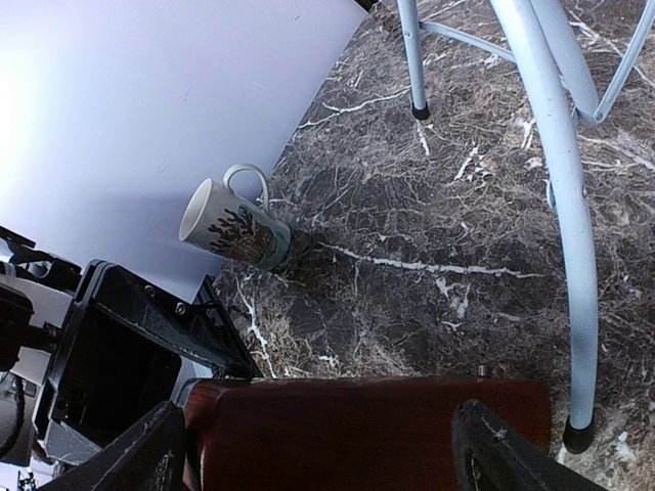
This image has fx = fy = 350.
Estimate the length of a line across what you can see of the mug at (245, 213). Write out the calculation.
Actual size ≈ 14.8 cm
Edges: (194, 194), (290, 230)
Size in the image = √((290 − 194)² + (230 − 194)²) = 103 px
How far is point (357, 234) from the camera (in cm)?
39.1
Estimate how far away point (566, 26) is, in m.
0.13
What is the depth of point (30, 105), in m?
0.45
